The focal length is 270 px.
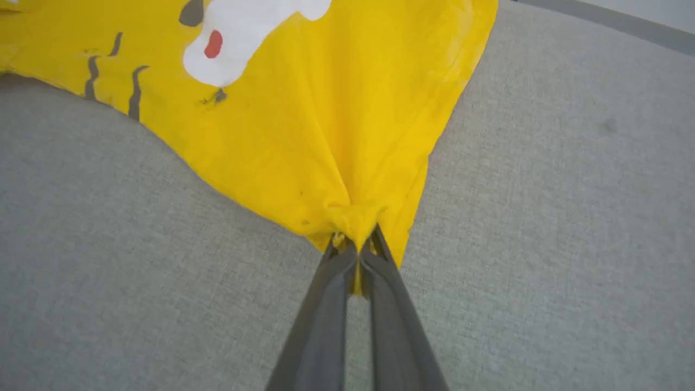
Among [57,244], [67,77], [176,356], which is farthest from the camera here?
[67,77]

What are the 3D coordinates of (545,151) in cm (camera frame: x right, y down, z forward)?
(12.7, -2.8, 17.0)

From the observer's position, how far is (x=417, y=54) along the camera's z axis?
0.16m

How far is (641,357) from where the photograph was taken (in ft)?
0.42

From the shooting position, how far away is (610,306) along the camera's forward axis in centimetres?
13.5

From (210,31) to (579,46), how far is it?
0.988 feet

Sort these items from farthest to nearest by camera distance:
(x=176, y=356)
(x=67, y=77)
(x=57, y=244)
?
(x=67, y=77) > (x=57, y=244) > (x=176, y=356)

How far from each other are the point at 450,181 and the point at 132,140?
0.668ft

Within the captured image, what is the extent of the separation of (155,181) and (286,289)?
0.346 ft

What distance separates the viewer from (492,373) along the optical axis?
0.12 metres

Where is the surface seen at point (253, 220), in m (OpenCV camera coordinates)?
(-0.053, 0.014, 0.151)

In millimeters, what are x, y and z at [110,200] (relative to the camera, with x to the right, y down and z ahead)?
(-143, 3, 157)

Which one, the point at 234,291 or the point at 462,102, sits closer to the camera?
the point at 234,291

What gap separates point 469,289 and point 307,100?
0.436 feet

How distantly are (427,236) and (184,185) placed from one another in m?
0.14

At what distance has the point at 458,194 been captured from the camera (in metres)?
0.16

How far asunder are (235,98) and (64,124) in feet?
0.42

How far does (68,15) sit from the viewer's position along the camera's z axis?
0.21 meters

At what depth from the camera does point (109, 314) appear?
137 millimetres

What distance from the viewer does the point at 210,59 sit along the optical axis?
188 millimetres

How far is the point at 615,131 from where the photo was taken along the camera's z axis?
180mm

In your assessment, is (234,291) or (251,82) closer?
(234,291)
